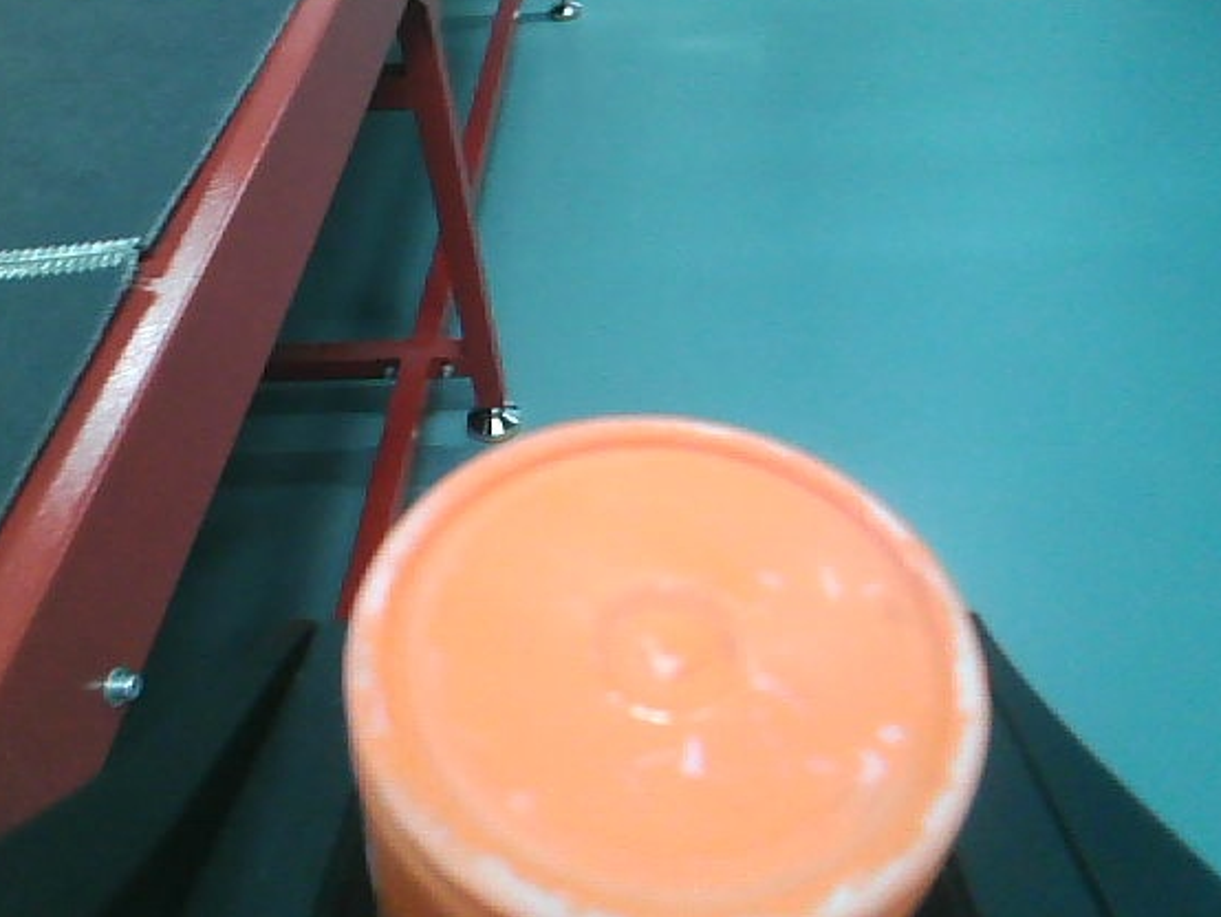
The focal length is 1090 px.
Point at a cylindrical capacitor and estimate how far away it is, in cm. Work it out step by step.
Pixel: (664, 669)
Edges: (344, 685), (986, 685)
Span in pixels = 986 − 344 = 642 px
Physical span ≈ 5.1 cm
Distance from the camera = focal length × physical span ÷ span in pixels = 1090 × 5.1 ÷ 642 = 8.7 cm
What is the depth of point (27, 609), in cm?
44.3
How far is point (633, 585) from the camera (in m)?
0.09
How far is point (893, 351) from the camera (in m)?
1.66
